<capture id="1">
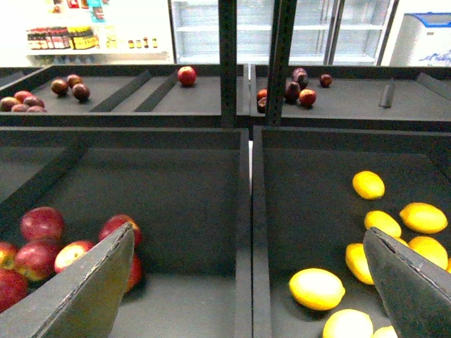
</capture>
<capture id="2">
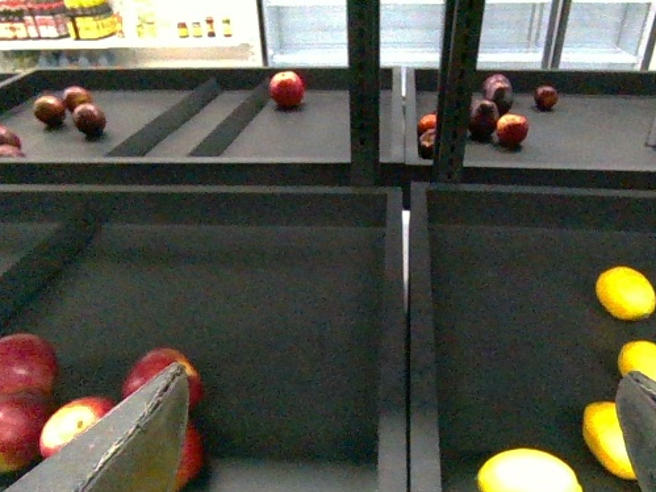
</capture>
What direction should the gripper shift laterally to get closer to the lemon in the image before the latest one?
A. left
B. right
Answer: B.
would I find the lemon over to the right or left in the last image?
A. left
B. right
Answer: B.
